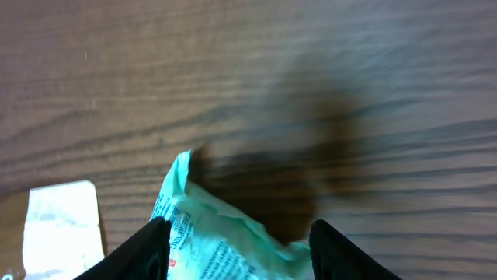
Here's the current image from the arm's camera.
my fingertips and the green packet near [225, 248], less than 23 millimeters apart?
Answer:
Yes
